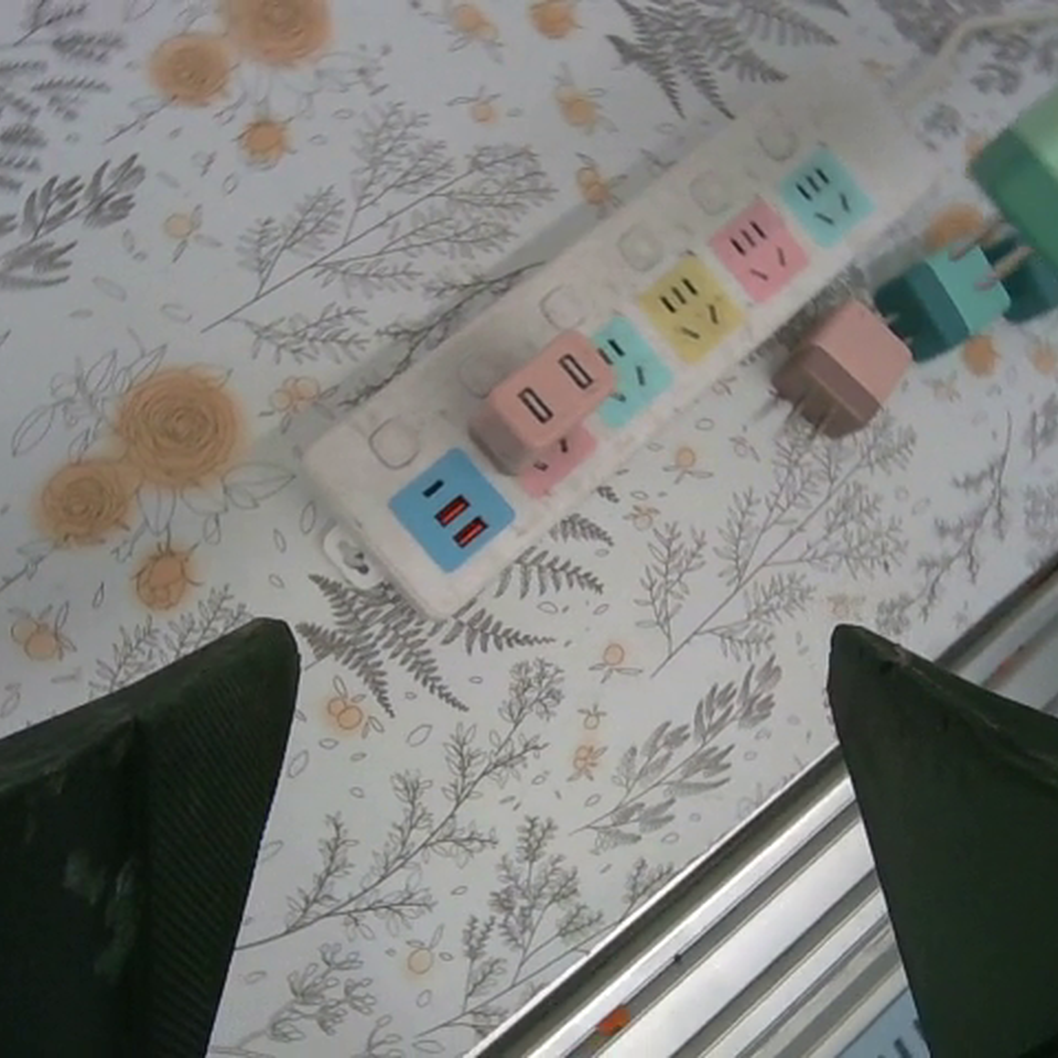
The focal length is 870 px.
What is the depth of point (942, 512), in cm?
39.9
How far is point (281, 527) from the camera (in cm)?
32.4
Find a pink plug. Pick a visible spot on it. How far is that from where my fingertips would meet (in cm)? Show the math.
Where the fingertips would meet: pixel (558, 639), depth ≈ 14.9 cm
Pink plug: pixel (527, 413), depth ≈ 27.4 cm
Ahead = object depth - fingertip depth = 27.4 - 14.9 = 12.5 cm
Right of the fingertips ≈ -0.9 cm
Down from the fingertips ≈ -5.6 cm
Total distance = √(ahead² + right² + down²) = √(12.5² + (-0.9)² + (-5.6)²) = 13.7 cm
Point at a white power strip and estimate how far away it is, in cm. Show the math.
Position in the image: (660, 285)
Opposite edges: (563, 253), (693, 400)
Apparent size = √((693 - 563)² + (400 - 253)²) = 196 px
Physical size ≈ 7.6 cm
Distance = focal length × physical size / apparent size = 870 × 7.6 / 196 = 33.7 cm
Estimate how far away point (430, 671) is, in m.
0.33
